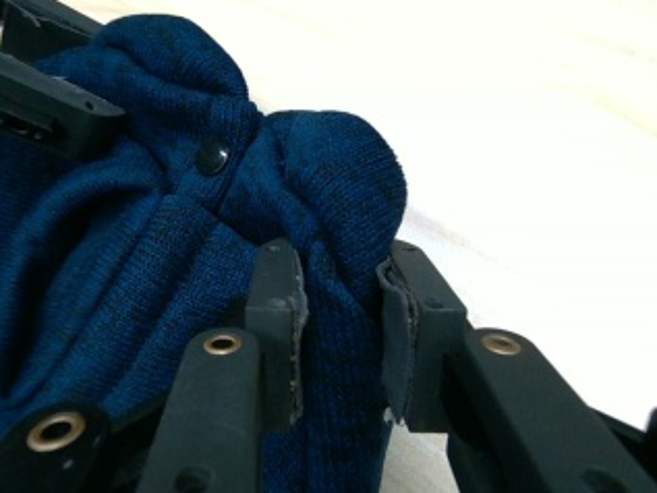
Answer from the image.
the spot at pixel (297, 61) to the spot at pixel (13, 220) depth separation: 7.5 cm.
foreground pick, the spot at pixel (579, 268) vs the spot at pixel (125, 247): The spot at pixel (125, 247).
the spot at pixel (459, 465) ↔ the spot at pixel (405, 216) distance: 11.4 cm.
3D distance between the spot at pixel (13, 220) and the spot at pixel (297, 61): 14.2 cm.
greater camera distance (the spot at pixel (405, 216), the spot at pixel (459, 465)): The spot at pixel (405, 216).
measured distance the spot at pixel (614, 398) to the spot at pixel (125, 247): 15.1 cm.
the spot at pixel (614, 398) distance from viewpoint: 14.3 cm.
